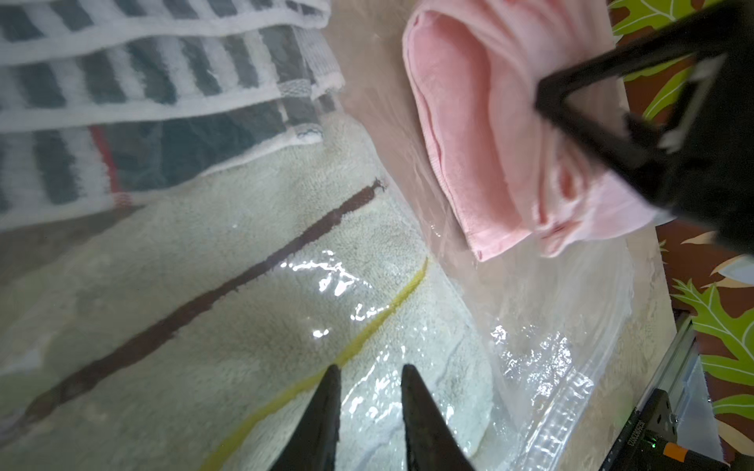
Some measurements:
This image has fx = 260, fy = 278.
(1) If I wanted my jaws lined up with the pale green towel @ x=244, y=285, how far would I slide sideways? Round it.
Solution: 2 inches to the left
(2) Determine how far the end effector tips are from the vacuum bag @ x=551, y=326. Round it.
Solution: Around 10 inches
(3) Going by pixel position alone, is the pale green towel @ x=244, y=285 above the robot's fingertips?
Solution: Yes
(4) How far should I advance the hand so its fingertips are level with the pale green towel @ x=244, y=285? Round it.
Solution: Around 1 inch
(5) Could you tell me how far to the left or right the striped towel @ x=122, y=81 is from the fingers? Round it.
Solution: 3 inches to the left
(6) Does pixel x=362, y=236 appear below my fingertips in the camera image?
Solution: No
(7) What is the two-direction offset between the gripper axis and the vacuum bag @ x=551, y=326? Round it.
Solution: 7 inches to the right / 4 inches down
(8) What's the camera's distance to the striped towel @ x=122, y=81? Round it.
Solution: Around 3 inches
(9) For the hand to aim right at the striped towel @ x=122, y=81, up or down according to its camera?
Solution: Up
